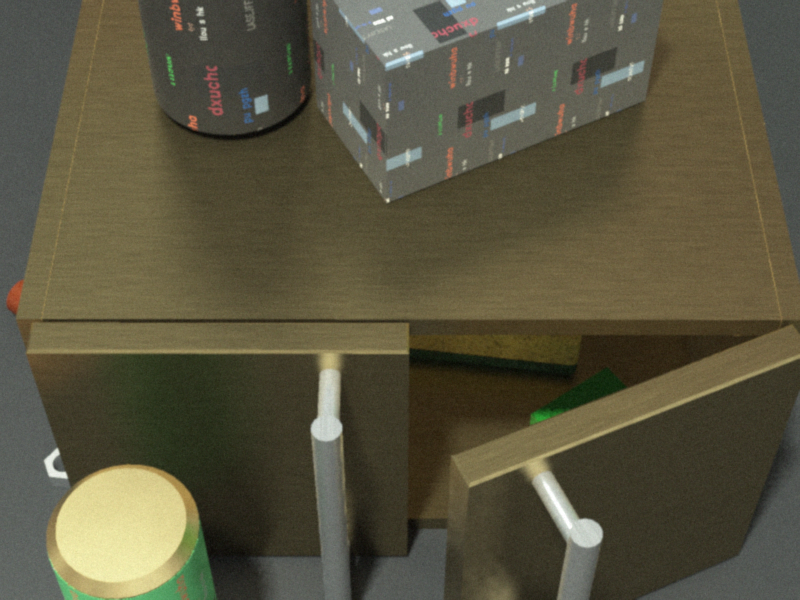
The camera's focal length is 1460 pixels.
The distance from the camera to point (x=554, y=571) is 0.574 meters.
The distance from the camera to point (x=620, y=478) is 0.537 meters.
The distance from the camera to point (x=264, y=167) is 0.584 meters.
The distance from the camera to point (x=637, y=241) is 0.560 meters.
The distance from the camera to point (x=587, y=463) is 0.517 meters.
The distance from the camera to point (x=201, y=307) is 0.540 meters.
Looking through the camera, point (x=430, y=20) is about 0.530 meters away.
